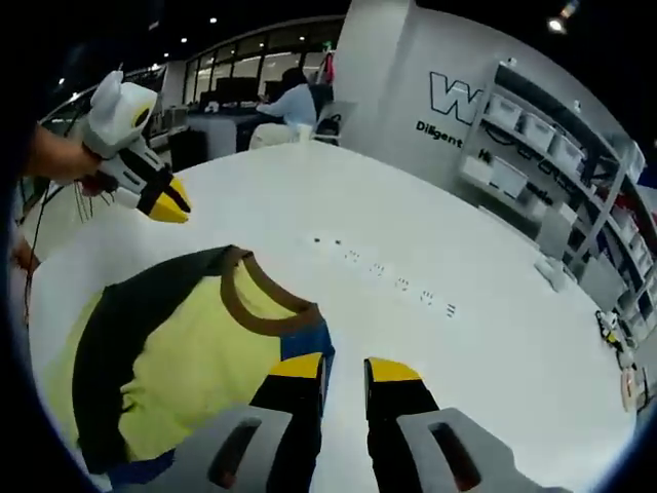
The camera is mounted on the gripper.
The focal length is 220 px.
How do the point at 326,405 and the point at 357,100 compare, which is closer to the camera?

the point at 326,405

What's the camera's distance to the point at 465,173, in centimetres? Round it. Write numbers in words.

one hundred forty-eight centimetres

Is the point at 333,203 or the point at 345,99 the nearer one?

the point at 333,203

How far apart, point to point, are the point at 261,133 and the point at 345,99, in centimetres? Round it. Write numbers in words.

one hundred one centimetres

How far does the camera sit from the point at 263,332, in centimetres? Round it. Write numbers in words.

twenty centimetres

Using depth, how far is the point at 333,203 from the point at 263,332, in centimetres? Round it. Write numbers in words.

thirty-one centimetres

How far away does the point at 261,133 sit from the point where this was shot, in centimetres? Round it. Write numbers in words.

one hundred sixty centimetres

